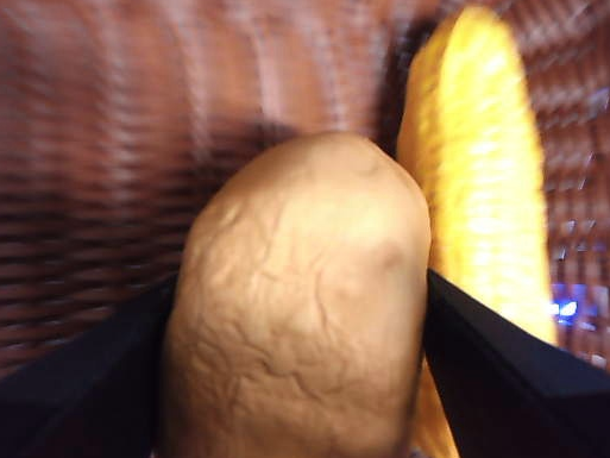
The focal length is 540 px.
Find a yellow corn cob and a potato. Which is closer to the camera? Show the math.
Yellow corn cob: at (467, 138), depth ~ 15.9 cm
Potato: at (290, 345), depth ~ 8.9 cm
Compare the depths: 8.9 < 15.9
Closer: potato
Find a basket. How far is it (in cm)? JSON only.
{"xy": [98, 83], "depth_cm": 16.9}
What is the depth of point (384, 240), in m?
0.099
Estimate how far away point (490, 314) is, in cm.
10.5
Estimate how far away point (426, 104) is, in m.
0.168
